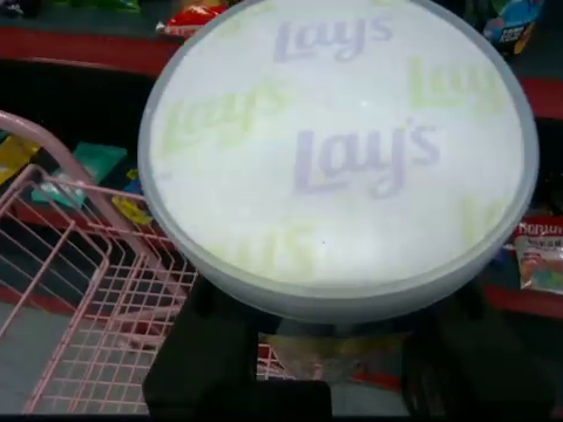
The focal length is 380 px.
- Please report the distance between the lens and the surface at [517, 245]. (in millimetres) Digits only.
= 733
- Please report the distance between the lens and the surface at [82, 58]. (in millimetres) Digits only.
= 544
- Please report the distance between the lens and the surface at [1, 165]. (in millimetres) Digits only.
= 981
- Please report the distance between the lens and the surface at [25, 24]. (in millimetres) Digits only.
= 578
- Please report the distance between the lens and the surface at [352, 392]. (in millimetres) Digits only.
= 1054
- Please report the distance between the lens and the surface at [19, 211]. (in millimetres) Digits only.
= 910
